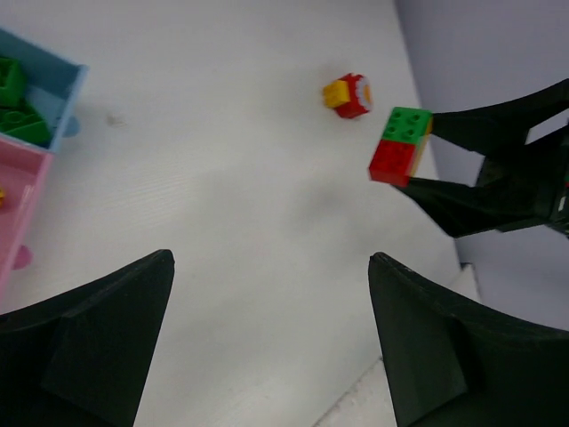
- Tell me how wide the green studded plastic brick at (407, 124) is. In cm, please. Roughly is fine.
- ~3 cm
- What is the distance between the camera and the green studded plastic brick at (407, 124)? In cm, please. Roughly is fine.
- ~29 cm
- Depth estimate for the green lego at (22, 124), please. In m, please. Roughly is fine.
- ~0.27 m
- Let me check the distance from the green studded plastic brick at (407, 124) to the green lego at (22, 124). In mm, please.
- ~310 mm
